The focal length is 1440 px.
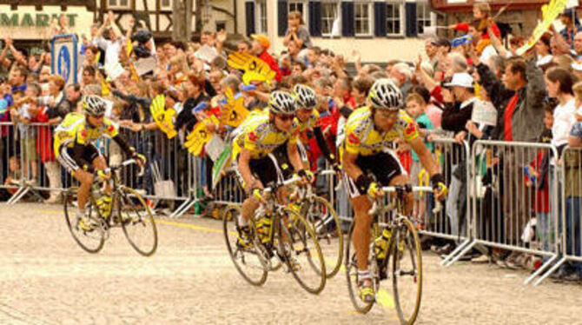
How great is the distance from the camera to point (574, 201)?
43.0 feet

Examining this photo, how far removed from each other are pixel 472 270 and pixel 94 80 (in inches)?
411

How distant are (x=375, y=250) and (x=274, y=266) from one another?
8.23ft

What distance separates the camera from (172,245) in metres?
16.6

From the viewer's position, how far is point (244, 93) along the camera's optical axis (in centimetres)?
1873

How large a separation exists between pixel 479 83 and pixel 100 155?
4.58 meters

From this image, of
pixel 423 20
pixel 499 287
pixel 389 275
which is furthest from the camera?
pixel 423 20

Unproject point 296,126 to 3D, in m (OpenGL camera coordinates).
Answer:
(0.05, 0.34, -13.37)

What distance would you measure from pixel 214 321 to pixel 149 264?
12.5ft

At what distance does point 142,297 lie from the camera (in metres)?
12.6

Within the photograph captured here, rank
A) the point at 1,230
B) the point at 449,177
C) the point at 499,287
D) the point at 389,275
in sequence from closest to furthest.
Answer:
the point at 389,275
the point at 499,287
the point at 449,177
the point at 1,230

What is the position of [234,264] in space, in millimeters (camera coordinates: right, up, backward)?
(-537, -978, -13750)

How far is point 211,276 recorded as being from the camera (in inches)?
548

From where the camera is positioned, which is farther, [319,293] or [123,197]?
[123,197]

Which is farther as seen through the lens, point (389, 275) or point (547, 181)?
point (547, 181)

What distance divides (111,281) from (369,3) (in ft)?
174

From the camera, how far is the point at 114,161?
21.6 meters

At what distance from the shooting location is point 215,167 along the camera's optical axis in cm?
1906

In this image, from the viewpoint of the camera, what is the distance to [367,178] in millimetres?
11008

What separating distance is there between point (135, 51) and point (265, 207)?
11306 mm

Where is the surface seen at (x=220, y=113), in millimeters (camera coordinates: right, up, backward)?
(-936, 649, -18984)

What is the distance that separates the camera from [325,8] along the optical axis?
212 feet

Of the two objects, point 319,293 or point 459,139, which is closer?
point 319,293
